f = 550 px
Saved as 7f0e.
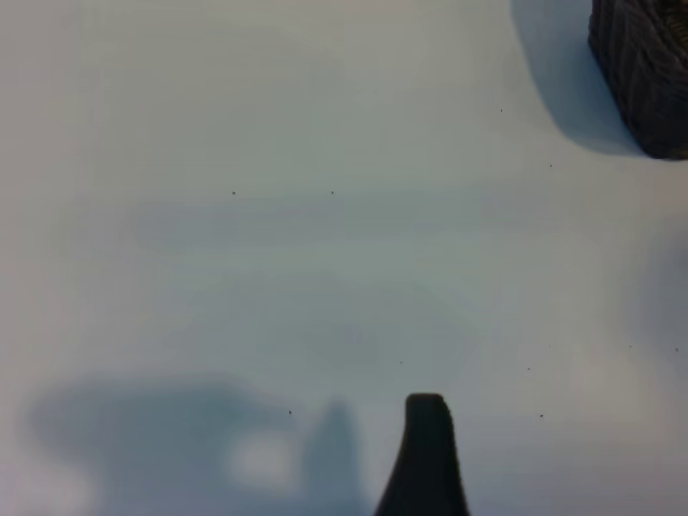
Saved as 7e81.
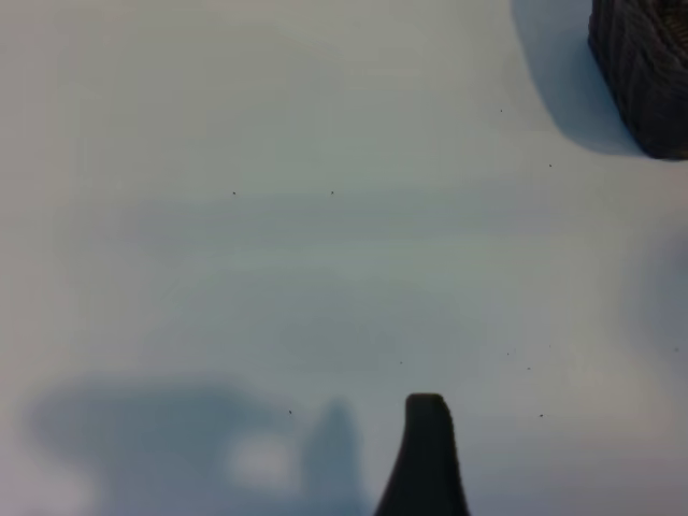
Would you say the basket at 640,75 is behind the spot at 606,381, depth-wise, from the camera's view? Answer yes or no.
Yes.
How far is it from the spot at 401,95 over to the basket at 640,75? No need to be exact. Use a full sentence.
The actual distance between the spot at 401,95 and the basket at 640,75 is close to 14 cm.
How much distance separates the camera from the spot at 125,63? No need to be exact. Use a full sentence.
From the viewpoint of this photo, the spot at 125,63 is 37 cm away.
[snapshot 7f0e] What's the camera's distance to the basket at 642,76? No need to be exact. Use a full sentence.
As far as I can tell, the basket at 642,76 is 33 cm from the camera.
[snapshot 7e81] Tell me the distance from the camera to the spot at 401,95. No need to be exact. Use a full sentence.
Looking through the camera, the spot at 401,95 is about 36 cm away.
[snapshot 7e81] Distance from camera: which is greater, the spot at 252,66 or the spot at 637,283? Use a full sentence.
Comparing the spot at 252,66 with the spot at 637,283, the object at greater depth is the spot at 252,66.
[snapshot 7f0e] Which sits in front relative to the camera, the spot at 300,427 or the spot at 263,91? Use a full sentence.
In the depth comparison of the spot at 300,427 and the spot at 263,91, the closer one is the spot at 300,427.
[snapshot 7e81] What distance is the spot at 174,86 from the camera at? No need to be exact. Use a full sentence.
In camera coordinates, the spot at 174,86 has a depth of 36 cm.
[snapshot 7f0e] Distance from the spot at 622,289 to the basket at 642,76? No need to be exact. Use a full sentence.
From the basket at 642,76 to the spot at 622,289 it is 13 cm.
